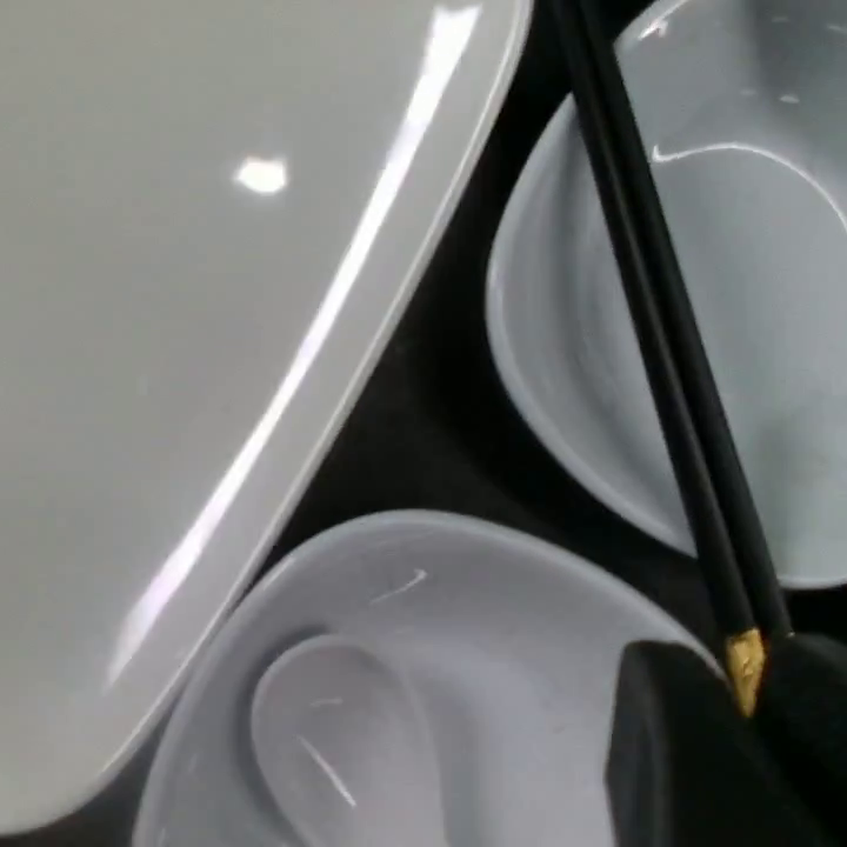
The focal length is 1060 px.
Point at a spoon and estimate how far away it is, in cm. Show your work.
Pixel: (344, 748)
Edges: (255, 757), (429, 735)
Apparent size = √((429 − 255)² + (757 − 735)²) = 175 px
Physical size ≈ 4.0 cm
Depth = focal length × physical size ÷ apparent size = 1060 × 4.0 ÷ 175 = 24.2 cm
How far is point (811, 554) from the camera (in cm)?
23.7
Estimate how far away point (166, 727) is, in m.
0.227
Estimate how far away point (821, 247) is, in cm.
25.9
